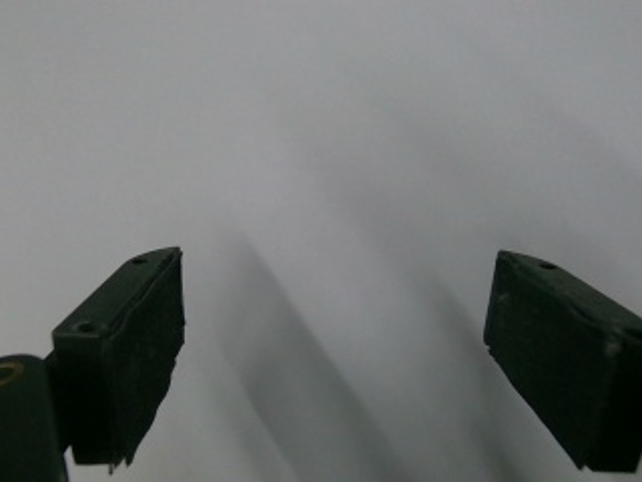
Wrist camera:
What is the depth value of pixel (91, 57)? It's 16.5 cm away.
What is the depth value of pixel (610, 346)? It's 6.5 cm away.
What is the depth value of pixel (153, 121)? It's 15.0 cm away.
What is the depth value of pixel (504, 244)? It's 12.1 cm away.
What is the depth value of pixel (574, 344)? It's 7.1 cm away.
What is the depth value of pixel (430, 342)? It's 11.5 cm away.
